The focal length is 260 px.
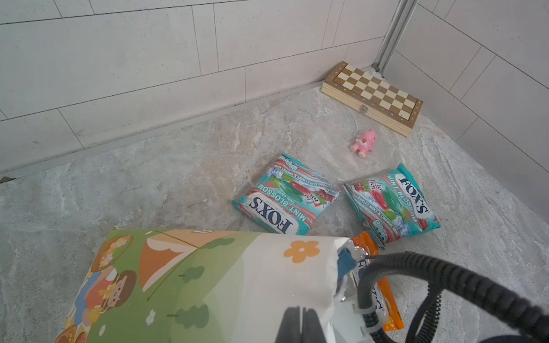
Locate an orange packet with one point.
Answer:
(386,286)

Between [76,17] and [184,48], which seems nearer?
[76,17]

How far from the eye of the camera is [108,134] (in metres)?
0.513

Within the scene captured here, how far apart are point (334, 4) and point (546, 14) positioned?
41.3 cm

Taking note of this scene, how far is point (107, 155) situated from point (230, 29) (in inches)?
12.12

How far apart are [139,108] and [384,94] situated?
0.559 metres

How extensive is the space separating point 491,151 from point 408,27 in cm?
38.8

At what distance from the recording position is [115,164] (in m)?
0.475

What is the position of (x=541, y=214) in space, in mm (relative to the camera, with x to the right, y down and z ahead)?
(639, 97, 550)

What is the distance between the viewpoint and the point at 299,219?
42.9 cm

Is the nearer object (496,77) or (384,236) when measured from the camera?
(384,236)

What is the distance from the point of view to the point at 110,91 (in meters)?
0.463

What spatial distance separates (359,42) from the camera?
0.692m

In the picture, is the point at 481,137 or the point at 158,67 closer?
the point at 158,67

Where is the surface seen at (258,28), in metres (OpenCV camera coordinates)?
(-0.030, -0.266, 0.516)

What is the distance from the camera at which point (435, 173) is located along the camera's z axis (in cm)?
54.3

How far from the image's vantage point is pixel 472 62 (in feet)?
1.909

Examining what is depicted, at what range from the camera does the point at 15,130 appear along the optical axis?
17.02 inches
